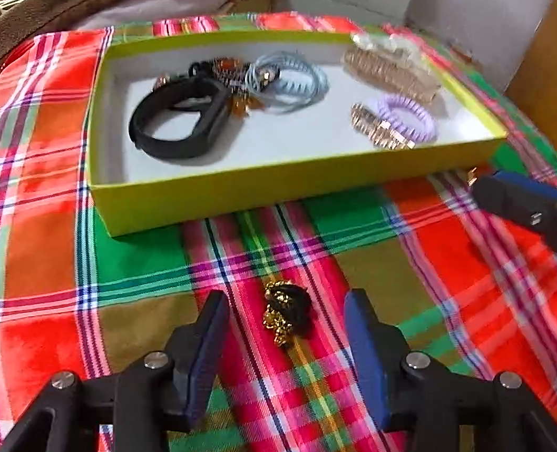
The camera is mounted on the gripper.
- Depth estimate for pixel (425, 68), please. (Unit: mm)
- Roughly 240 mm.
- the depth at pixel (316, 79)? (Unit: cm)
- 23.0 cm from the camera.
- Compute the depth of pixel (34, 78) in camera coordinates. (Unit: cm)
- About 19.8 cm.
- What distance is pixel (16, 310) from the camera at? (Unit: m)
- I'd estimate 0.107 m.
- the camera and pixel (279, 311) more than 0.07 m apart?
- yes
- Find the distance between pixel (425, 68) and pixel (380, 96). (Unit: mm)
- Best guess: 52 mm.
